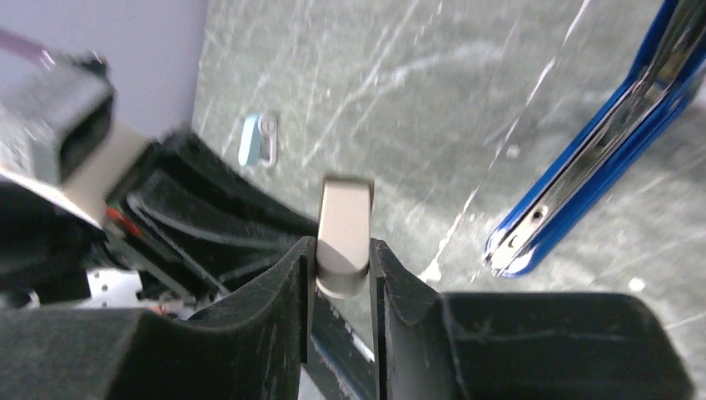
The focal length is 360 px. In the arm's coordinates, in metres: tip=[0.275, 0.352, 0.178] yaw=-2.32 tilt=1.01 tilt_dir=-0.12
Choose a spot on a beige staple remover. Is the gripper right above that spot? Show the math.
Beige staple remover: at (346, 196)
Going straight down, the gripper lands at: (506, 205)
Gap right in the image ≈ 0.007 m, after correcting for the viewing angle (in raw pixels, the point is left of the landing spot)
Gap up in the image ≈ 0.020 m
Image right, in the arm's axes = (cos(yaw), sin(yaw)) = (cos(-2.32), sin(-2.32)) = (-0.681, -0.732)
Image up, in the arm's axes = (-sin(yaw), cos(yaw)) = (0.732, -0.681)
Move = gap right * image right + gap up * image up = 0.007 * (-0.681, -0.732) + 0.020 * (0.732, -0.681) = (0.010, -0.019) m
New position = tip + move = (0.275, 0.352) + (0.010, -0.019) = (0.285, 0.333) m
Distance to move = sqrt(0.010^2 + (-0.019)^2) = 0.021 m
Lined up (within 0.02 m)? 0.021 >= 0.02, so no
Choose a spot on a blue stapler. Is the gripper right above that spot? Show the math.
Blue stapler: at (653, 96)
Going straight down, the gripper lands at: (506, 205)
Gap right in the image ≈ 0.085 m
Gap up in the image ≈ 0.066 m
Image right, in the arm's axes = (cos(yaw), sin(yaw)) = (cos(-2.32), sin(-2.32)) = (-0.681, -0.732)
Image up, in the arm's axes = (-sin(yaw), cos(yaw)) = (0.732, -0.681)
Move = gap right * image right + gap up * image up = 0.085 * (-0.681, -0.732) + 0.066 * (0.732, -0.681) = (-0.010, -0.107) m
New position = tip + move = (0.275, 0.352) + (-0.010, -0.107) = (0.265, 0.245) m
Distance to move = sqrt((-0.010)^2 + (-0.107)^2) = 0.107 m
Lined up (within 0.02 m)? 0.107 >= 0.02, so no
